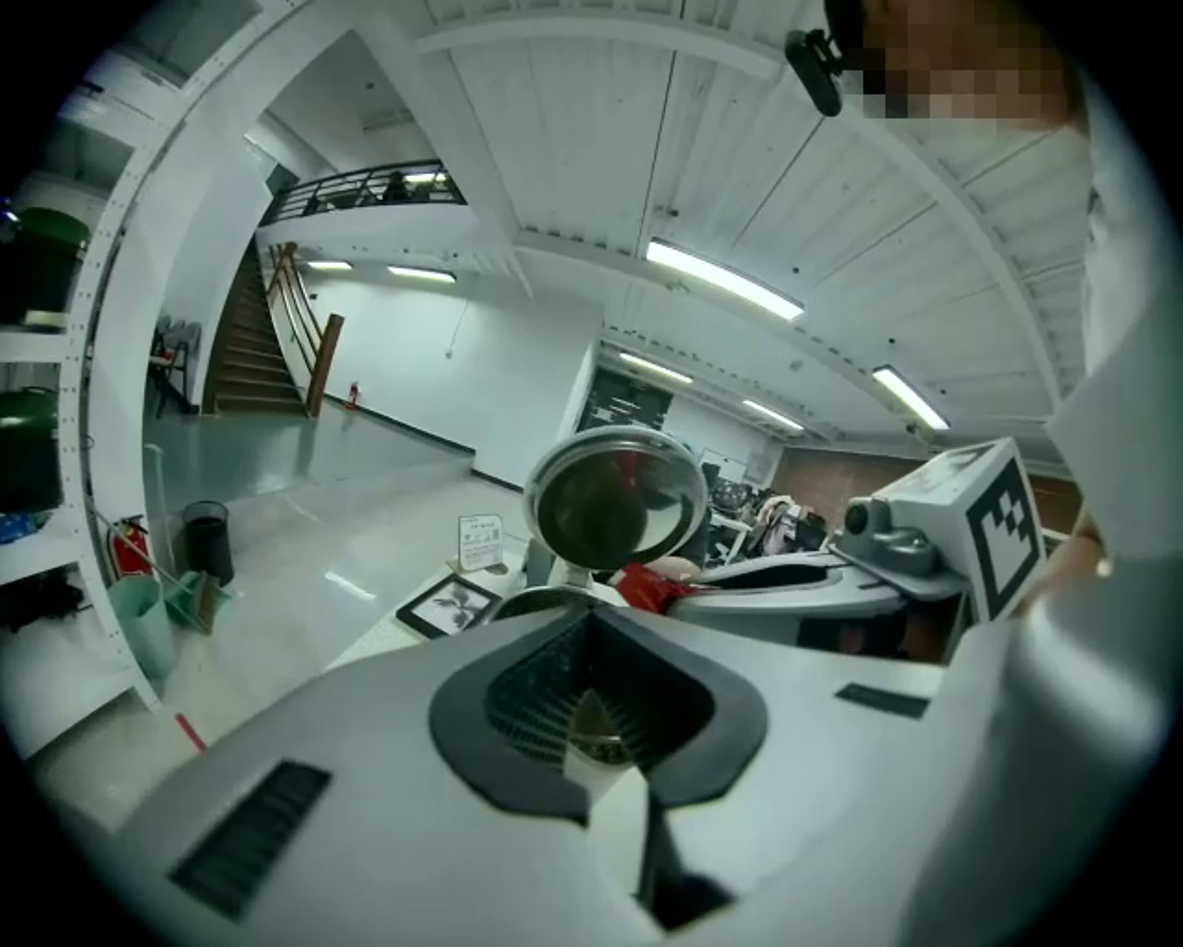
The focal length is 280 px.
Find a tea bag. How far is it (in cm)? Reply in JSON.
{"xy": [646, 587], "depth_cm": 12.9}
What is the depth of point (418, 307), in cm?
359.5
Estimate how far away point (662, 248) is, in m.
1.54
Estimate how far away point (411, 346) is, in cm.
368.7
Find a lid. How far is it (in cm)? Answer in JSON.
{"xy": [614, 496], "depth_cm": 18.5}
